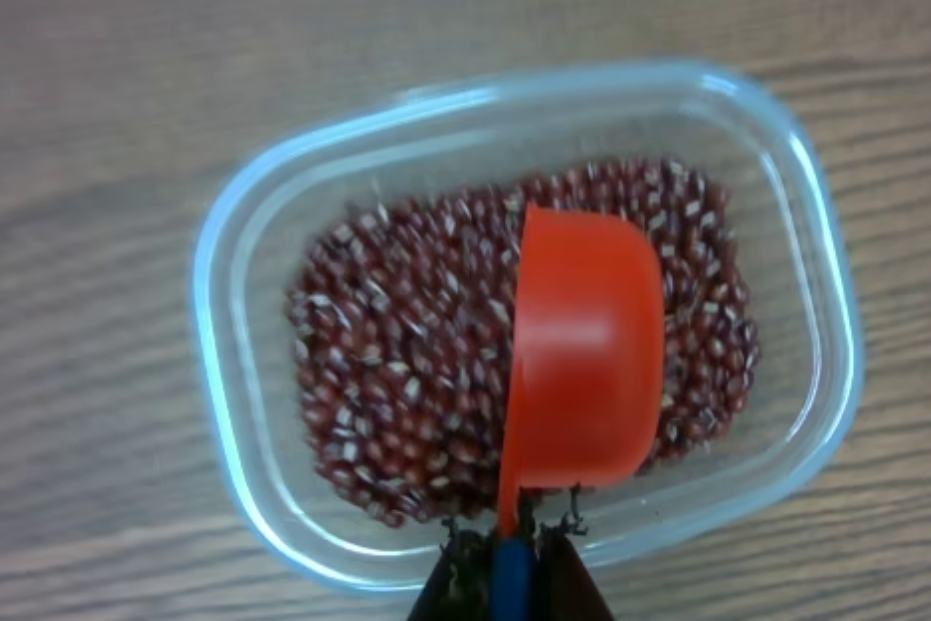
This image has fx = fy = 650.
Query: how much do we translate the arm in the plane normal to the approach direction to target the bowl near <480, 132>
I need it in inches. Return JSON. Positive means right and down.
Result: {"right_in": -0.5, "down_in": -1.9}
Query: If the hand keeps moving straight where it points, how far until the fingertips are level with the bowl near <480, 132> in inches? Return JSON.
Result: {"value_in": 3.8}
